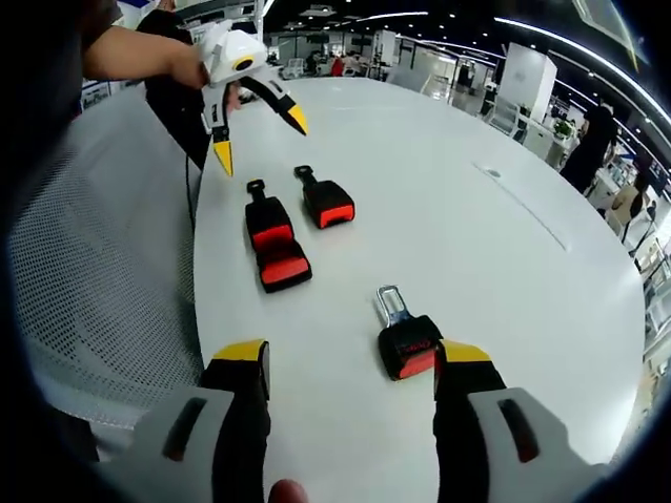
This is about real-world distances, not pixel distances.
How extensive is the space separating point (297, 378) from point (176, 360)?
0.393 ft

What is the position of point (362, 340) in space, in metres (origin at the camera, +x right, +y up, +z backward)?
(0.024, -0.080, -0.187)

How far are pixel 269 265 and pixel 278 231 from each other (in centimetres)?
4.6

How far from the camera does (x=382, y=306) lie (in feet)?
0.688

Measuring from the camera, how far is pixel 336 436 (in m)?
0.131

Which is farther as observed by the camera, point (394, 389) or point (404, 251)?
point (404, 251)

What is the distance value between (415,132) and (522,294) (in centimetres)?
50.2

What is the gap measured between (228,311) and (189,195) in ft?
0.818

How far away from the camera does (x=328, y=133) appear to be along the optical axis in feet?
1.564

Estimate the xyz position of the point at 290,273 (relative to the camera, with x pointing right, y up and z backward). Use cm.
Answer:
(-4.2, -2.1, -20.7)

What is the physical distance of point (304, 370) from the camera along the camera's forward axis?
0.552 feet

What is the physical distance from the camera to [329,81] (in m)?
1.081

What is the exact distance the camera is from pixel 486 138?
0.634 meters

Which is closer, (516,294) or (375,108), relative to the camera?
(516,294)

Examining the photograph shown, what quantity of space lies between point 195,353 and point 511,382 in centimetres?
32.5

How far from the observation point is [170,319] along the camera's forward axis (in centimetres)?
17.9

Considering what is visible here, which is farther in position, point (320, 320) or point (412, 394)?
point (320, 320)

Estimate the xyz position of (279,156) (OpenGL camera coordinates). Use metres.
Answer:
(-0.112, 0.186, -0.402)

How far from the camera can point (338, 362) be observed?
0.571 feet

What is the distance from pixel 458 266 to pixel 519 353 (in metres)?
0.138

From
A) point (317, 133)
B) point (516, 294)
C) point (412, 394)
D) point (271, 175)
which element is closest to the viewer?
point (412, 394)

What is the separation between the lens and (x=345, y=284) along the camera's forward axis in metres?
0.227

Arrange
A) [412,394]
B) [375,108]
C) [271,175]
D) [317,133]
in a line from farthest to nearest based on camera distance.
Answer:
1. [375,108]
2. [317,133]
3. [271,175]
4. [412,394]
